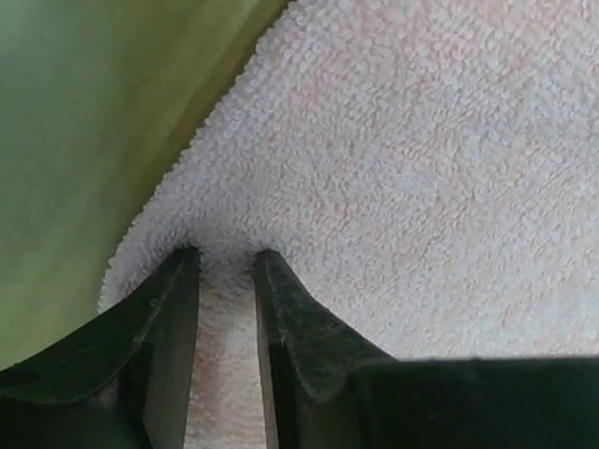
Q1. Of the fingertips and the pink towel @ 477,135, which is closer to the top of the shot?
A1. the pink towel @ 477,135

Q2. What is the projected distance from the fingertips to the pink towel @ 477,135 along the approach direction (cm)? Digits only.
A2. 1.3

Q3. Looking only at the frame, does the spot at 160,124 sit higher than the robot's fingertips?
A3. yes

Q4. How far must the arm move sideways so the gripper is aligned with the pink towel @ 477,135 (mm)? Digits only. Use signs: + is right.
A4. +57

